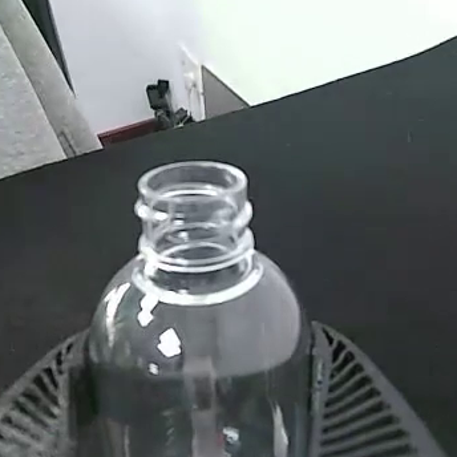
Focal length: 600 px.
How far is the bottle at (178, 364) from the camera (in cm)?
11.7
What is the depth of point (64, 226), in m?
0.40
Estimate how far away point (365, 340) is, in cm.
29.0
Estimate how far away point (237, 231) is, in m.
0.11
